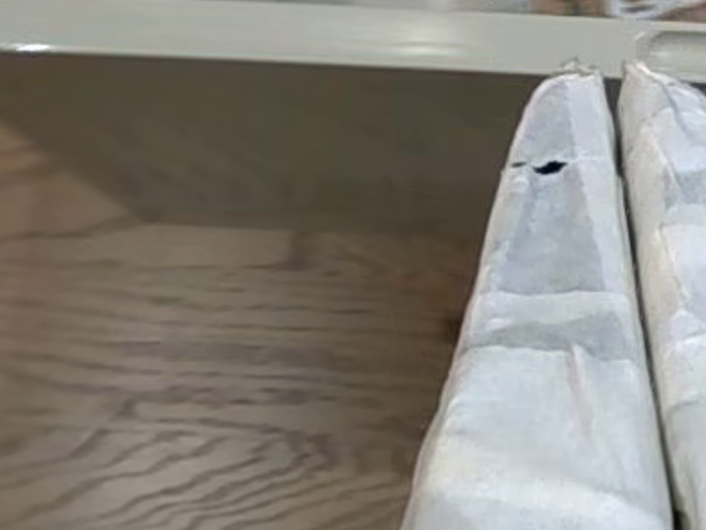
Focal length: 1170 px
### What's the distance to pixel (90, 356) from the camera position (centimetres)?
Roughly 95.2 centimetres.

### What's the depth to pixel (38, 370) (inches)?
37.6 inches from the camera.

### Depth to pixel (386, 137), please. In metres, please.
I'd say 0.407 metres.

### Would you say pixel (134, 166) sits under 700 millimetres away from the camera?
yes

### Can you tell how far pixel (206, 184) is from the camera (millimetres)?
I'd estimate 500 millimetres.

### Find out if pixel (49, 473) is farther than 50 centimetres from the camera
yes

